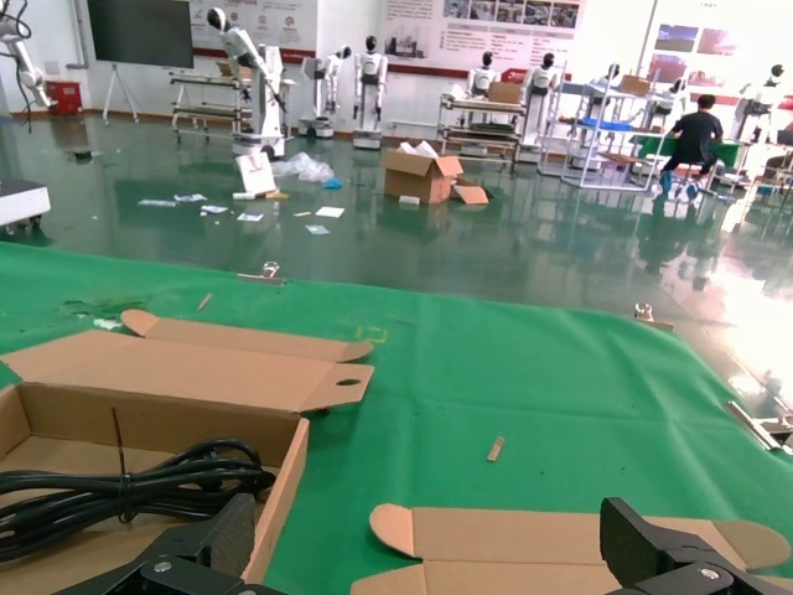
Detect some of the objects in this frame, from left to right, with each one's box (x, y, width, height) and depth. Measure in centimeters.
open brown cardboard box: [0, 311, 373, 284]; 40.9 cm
coiled black cable: [0, 439, 275, 124]; 35.1 cm
red box: [46, 81, 37, 34]; 591.9 cm
black television screen: [88, 0, 105, 68]; 596.6 cm
humanoid robot: [207, 7, 78, 152]; 519.4 cm
clear plastic bag: [271, 152, 64, 31]; 478.5 cm
humanoid robot: [300, 46, 52, 93]; 636.1 cm
open brown cardboard box: [352, 505, 439, 90]; 33.8 cm
humanoid robot: [353, 36, 35, 113]; 623.8 cm
cardboard box on floor: [383, 149, 104, 56]; 409.0 cm
metal workbench: [437, 94, 90, 73]; 626.4 cm
humanoid robot: [467, 52, 34, 46]; 609.2 cm
humanoid robot: [523, 53, 36, 93]; 586.3 cm
humanoid robot: [648, 78, 40, 51]; 511.8 cm
humanoid robot: [732, 64, 52, 79]; 504.5 cm

